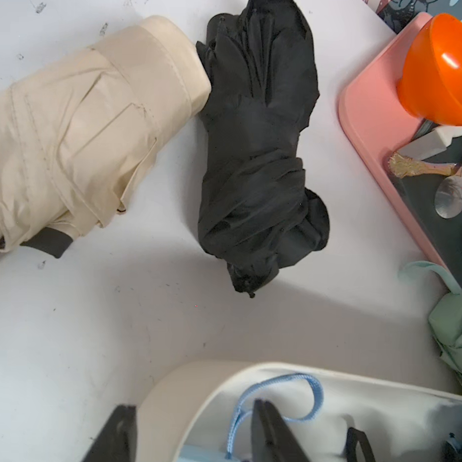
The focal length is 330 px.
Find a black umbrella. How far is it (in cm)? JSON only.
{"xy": [262, 218], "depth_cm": 18.9}
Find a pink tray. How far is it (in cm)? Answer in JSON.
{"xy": [378, 125], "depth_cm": 34.8}
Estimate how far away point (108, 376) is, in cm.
18.6
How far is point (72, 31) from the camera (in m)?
0.22
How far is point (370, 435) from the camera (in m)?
0.26
